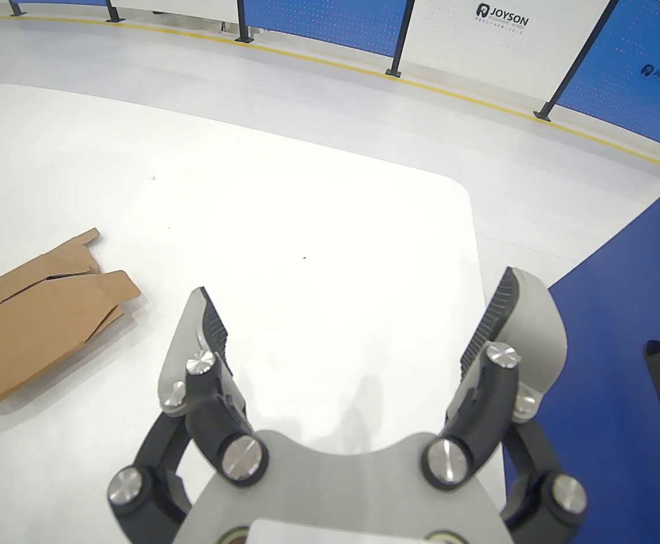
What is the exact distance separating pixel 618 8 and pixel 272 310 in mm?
3104

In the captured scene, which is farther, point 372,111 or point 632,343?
point 372,111

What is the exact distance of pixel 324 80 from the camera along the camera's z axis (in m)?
2.35

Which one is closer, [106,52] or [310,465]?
[310,465]

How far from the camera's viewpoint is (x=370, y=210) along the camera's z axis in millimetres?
408

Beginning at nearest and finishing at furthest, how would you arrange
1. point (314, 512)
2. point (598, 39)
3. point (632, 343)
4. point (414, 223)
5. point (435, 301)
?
point (314, 512) → point (632, 343) → point (435, 301) → point (414, 223) → point (598, 39)

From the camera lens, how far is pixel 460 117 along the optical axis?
2.23 m

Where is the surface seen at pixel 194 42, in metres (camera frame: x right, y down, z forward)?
(-1.279, -2.180, 2.597)

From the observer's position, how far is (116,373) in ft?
0.79

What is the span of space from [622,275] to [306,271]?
30.6cm

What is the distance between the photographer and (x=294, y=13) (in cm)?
243.9

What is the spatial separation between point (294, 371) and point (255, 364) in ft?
0.12

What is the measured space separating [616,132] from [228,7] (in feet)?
12.24

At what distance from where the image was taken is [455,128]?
6.873 ft

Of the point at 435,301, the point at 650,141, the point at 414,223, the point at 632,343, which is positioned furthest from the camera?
the point at 650,141

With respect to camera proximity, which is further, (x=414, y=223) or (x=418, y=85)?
(x=418, y=85)

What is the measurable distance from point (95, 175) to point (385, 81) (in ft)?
9.04

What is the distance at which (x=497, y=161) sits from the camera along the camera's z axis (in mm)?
1913

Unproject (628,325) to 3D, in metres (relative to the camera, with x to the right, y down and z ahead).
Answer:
(0.247, 0.044, 0.209)

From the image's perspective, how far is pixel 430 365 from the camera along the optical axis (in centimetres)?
27.6

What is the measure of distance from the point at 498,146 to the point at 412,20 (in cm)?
128.4

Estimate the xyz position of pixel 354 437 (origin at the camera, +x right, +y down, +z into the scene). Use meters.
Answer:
(0.023, 0.140, 0.231)

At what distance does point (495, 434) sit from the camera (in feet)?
0.21
